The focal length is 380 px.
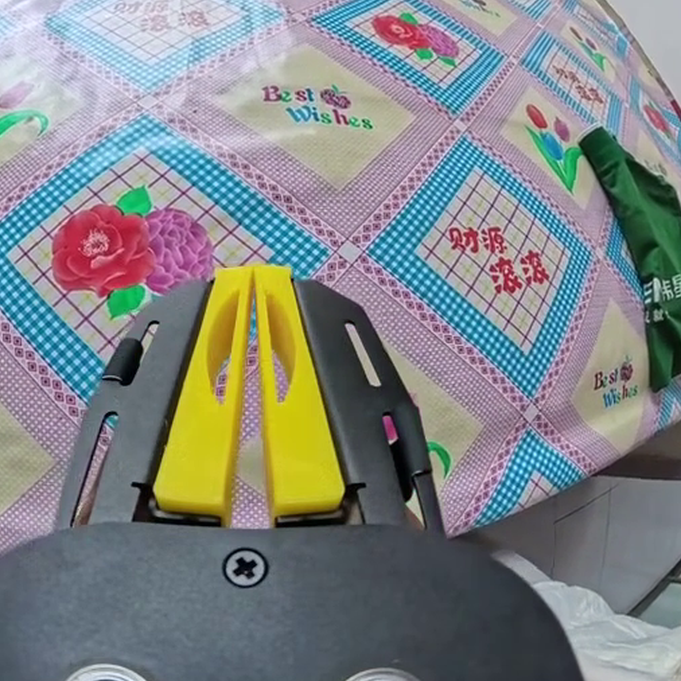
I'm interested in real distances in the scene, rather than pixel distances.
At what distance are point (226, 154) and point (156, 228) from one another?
10.5 centimetres

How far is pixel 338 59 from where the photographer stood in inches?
15.76

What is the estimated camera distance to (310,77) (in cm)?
37.8

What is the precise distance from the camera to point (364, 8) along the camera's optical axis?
0.444 meters

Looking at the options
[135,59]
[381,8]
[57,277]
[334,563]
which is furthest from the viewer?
[381,8]

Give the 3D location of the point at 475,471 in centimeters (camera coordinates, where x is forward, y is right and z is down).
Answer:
(37.5, 14.1, 13.5)

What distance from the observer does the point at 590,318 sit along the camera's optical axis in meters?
0.457

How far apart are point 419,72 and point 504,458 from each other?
496 millimetres

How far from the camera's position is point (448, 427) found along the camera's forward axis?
36.7 cm

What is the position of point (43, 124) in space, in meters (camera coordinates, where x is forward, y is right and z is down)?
(0.268, -0.305, -0.221)

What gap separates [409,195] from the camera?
0.386 metres

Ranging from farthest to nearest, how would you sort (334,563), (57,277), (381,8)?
1. (381,8)
2. (57,277)
3. (334,563)

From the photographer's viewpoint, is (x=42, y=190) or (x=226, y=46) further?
(x=226, y=46)

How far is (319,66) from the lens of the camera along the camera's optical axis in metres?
0.387

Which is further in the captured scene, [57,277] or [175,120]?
[175,120]

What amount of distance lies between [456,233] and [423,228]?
0.145ft

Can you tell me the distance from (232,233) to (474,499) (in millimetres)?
354

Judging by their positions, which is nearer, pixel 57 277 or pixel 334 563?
pixel 334 563

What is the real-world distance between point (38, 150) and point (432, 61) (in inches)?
21.20

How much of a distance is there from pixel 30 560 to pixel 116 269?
29.2 cm

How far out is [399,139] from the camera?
0.400 metres

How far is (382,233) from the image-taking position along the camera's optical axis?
36.8cm

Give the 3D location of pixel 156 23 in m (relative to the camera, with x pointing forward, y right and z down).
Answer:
(0.330, -0.219, -0.403)
